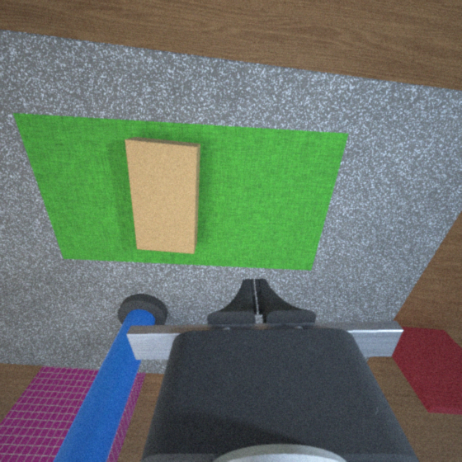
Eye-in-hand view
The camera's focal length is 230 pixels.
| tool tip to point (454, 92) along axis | 20.2 cm |
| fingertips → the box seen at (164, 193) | 19.5 cm |
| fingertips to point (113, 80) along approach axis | 19.8 cm |
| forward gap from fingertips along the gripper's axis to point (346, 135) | 20.0 cm |
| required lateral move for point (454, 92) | Right |
